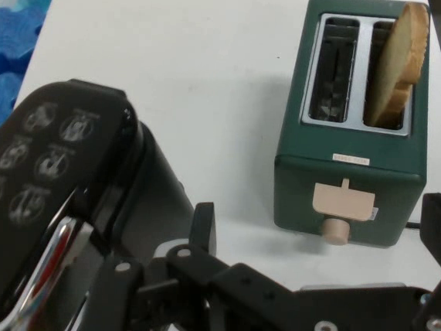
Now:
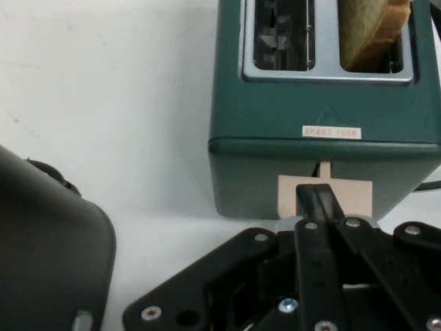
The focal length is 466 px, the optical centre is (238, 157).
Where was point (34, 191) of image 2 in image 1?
[168, 175]
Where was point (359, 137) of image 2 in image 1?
[368, 164]
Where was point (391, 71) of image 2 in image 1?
[395, 129]
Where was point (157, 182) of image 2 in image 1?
[233, 199]
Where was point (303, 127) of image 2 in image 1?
[333, 154]
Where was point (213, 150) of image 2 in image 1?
[277, 163]
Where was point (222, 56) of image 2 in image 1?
[290, 109]
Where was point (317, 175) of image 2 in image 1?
[340, 186]
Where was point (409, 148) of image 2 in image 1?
[399, 175]
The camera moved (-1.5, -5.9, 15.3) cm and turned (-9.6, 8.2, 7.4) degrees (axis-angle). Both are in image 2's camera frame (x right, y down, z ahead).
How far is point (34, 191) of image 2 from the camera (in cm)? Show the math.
Same point in image 1: (168, 175)
Lens distortion: small
Corrected for the turn = (168, 175) rotated by (9.6, -8.2, -7.4) degrees = (95, 110)
Shift in y = 110 - 191 = -81 px
Pixels from centre = 110 - 157 = -47 px
Depth = (focal length * move down - pixels from centre * move ahead) / shift = (466 * (-5.9) - (-47) * 15.3) / (-81) = (-2749.4 - (-719.1)) / (-81) = -2030.3 / (-81) = 25.1 cm
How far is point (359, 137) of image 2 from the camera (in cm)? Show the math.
Same point in image 1: (368, 164)
Lens distortion: small
Corrected for the turn = (368, 164) rotated by (9.6, -8.2, -7.4) degrees = (295, 74)
Shift in x = 295 - 359 = -64 px
Pixels from centre = 295 - 238 = 57 px
Depth = (focal length * move right - pixels from centre * move ahead) / shift = (466 * (-1.5) - 57 * 15.3) / (-64) = (-699 - 872.1) / (-64) = -1571.1 / (-64) = 24.5 cm
